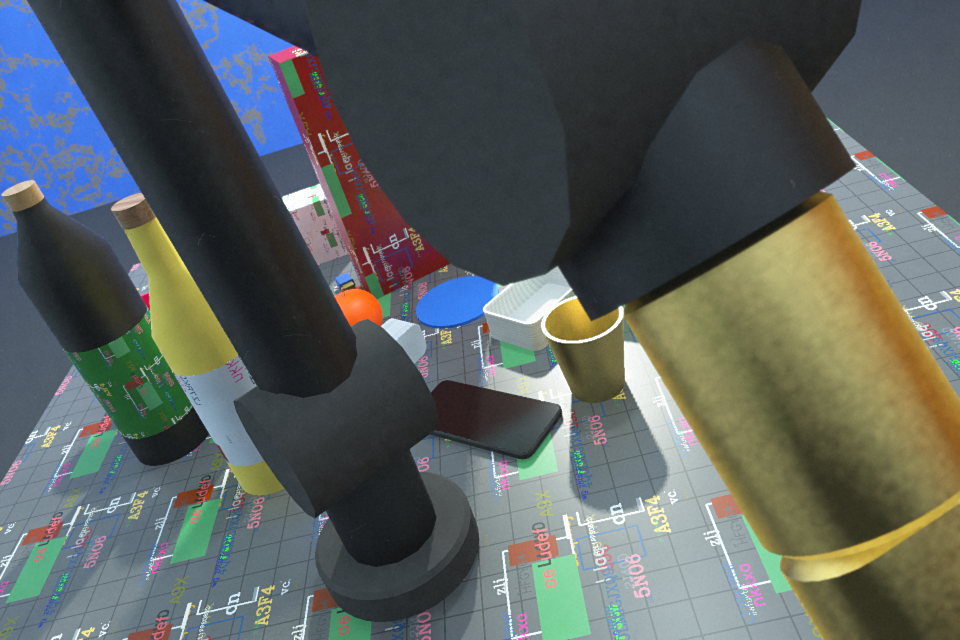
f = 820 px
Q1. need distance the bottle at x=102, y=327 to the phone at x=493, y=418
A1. Roughly 15.1 inches in a straight line.

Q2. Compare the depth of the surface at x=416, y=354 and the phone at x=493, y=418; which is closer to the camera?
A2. The closer one is the phone at x=493, y=418.

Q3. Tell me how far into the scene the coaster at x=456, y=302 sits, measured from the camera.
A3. The camera is 38.5 inches from the coaster at x=456, y=302.

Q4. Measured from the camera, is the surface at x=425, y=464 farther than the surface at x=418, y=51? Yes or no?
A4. yes

